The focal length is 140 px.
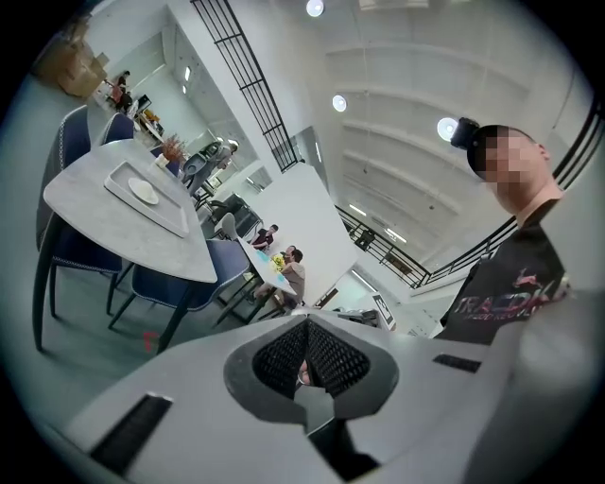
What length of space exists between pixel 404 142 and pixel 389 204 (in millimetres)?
2679

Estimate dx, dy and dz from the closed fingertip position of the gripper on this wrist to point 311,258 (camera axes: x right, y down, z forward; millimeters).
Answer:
(147, 267, 3030)

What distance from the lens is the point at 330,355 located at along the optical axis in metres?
0.077

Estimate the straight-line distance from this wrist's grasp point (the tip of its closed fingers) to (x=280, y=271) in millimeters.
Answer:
1726

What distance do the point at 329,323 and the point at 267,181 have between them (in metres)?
5.472

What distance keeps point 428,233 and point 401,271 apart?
232.7 cm

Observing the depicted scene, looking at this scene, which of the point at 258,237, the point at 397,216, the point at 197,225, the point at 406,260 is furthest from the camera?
the point at 397,216

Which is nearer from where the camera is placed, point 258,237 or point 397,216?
point 258,237

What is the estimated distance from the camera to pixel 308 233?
3.392 metres

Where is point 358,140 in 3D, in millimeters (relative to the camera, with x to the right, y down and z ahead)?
(2113, -4052, 4666)

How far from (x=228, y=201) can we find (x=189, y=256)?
368.9 cm

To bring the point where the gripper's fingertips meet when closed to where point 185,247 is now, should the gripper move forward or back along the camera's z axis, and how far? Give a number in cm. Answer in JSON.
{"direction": "forward", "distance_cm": 37.5}

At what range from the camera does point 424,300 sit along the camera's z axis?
295.1cm

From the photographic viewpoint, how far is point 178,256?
403 millimetres

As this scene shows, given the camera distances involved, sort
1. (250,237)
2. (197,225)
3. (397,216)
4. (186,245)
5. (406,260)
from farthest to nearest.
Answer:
(397,216), (406,260), (250,237), (197,225), (186,245)

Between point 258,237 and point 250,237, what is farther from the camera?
point 250,237

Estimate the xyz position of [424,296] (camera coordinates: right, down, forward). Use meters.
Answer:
(3.231, 1.406, 3.048)

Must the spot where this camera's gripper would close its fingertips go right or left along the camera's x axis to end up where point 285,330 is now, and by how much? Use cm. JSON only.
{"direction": "left", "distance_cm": 2.0}

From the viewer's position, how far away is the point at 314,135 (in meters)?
4.858

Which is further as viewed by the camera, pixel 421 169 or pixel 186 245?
pixel 421 169

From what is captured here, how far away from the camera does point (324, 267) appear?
303.4 cm

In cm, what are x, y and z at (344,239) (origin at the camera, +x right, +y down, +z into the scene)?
(93.0, -10.4, 324.7)

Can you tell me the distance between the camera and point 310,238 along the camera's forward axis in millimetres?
3332

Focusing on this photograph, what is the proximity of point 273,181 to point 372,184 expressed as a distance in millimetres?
4216

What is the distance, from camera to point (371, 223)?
6790 millimetres

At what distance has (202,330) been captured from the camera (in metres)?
0.989

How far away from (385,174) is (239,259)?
19.873 ft
